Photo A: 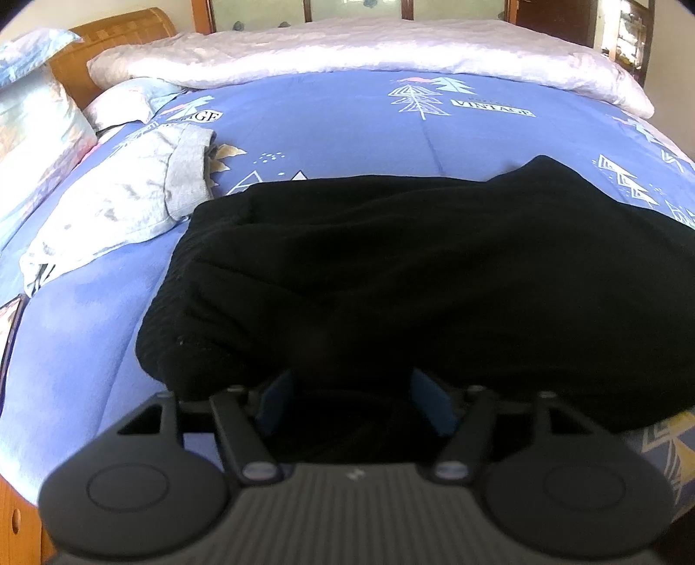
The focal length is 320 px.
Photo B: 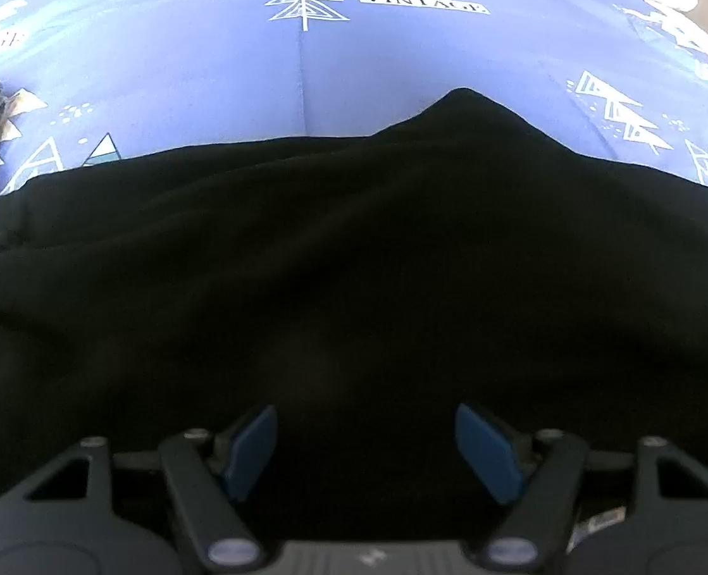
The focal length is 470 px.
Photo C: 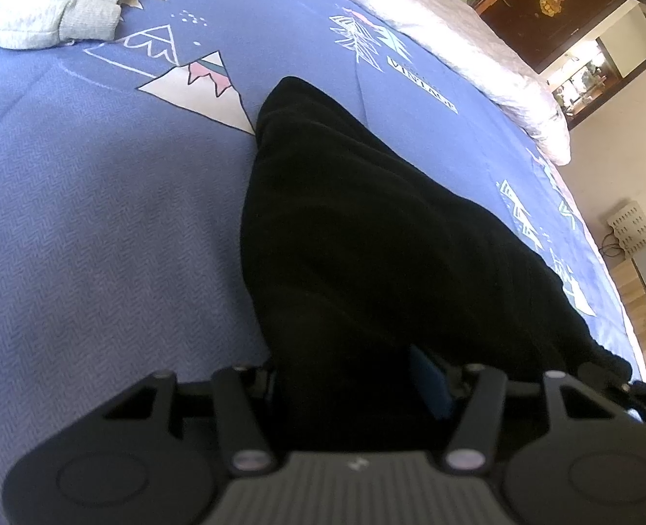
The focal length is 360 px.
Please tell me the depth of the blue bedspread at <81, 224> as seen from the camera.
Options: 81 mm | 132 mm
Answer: 132 mm
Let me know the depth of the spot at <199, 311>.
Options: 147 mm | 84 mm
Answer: 147 mm
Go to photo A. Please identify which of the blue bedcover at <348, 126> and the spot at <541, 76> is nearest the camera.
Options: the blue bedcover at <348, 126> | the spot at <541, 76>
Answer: the blue bedcover at <348, 126>
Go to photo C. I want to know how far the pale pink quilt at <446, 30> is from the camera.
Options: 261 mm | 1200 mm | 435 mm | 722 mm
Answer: 722 mm
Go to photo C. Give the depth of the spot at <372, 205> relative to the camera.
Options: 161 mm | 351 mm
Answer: 161 mm
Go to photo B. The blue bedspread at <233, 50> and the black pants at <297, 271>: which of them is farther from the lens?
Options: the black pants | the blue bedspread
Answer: the blue bedspread
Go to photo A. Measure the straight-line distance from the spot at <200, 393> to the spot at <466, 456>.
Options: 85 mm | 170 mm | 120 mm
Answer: 120 mm
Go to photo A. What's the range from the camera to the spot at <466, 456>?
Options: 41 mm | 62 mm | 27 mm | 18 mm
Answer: 62 mm
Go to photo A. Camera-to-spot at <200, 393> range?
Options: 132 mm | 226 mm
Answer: 132 mm
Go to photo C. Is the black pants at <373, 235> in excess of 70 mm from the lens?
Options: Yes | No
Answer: Yes
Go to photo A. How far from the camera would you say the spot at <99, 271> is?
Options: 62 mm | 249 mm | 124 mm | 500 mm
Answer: 249 mm
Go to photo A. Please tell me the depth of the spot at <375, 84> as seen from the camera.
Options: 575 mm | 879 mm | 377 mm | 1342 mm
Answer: 575 mm
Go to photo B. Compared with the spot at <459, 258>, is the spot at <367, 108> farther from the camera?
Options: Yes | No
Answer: Yes
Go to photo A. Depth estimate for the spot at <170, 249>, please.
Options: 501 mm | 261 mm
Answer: 261 mm
